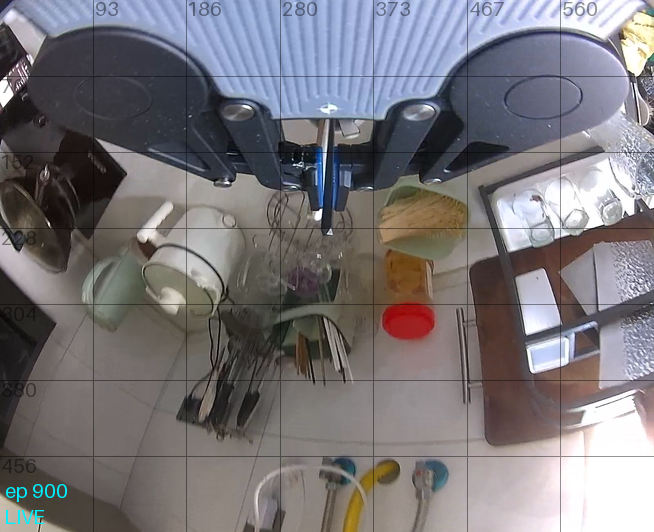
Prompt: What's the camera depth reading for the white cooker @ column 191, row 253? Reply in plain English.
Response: The picture puts the white cooker @ column 191, row 253 at a depth of 526 millimeters.

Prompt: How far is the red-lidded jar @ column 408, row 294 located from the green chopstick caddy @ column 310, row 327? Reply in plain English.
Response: A straight line from the red-lidded jar @ column 408, row 294 to the green chopstick caddy @ column 310, row 327 would be 213 millimeters long.

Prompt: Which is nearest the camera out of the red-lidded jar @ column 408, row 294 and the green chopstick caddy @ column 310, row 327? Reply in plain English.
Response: Measured from the camera, the closer of the red-lidded jar @ column 408, row 294 and the green chopstick caddy @ column 310, row 327 is the red-lidded jar.

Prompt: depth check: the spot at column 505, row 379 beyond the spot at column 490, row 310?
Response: No

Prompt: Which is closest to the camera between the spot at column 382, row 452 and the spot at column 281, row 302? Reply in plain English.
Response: Weighing the spot at column 382, row 452 against the spot at column 281, row 302 for camera distance, the nearer is the spot at column 382, row 452.

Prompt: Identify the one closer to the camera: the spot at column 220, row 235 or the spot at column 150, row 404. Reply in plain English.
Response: The spot at column 220, row 235 and the spot at column 150, row 404 differ in depth, and the closer of them is the spot at column 220, row 235.

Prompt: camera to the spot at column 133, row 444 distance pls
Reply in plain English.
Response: The depth at the spot at column 133, row 444 is 812 millimeters.

